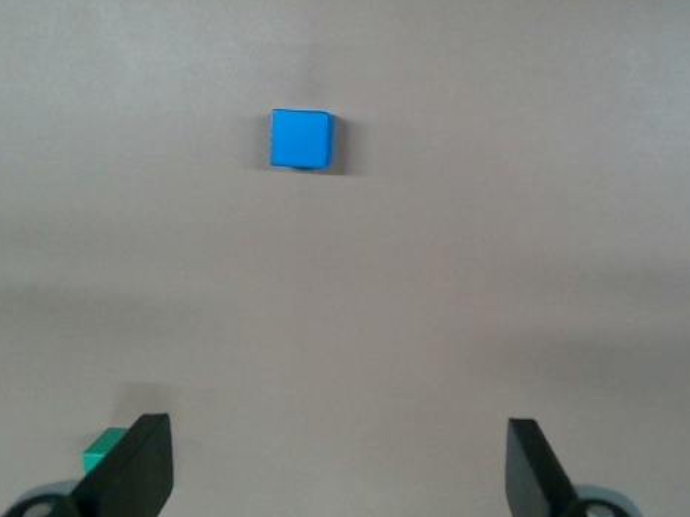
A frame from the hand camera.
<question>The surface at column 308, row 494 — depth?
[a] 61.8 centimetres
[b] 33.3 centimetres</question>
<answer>a</answer>
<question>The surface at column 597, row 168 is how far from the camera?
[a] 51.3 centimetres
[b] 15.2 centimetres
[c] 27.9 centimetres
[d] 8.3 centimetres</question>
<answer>a</answer>
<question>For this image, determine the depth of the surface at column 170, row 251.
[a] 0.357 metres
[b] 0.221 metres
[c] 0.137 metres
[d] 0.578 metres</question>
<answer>d</answer>
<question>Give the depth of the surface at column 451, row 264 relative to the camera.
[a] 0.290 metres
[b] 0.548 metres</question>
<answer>b</answer>
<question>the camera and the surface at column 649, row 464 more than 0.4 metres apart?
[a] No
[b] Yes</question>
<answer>b</answer>
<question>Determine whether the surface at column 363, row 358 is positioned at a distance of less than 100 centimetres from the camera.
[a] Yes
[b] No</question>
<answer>a</answer>
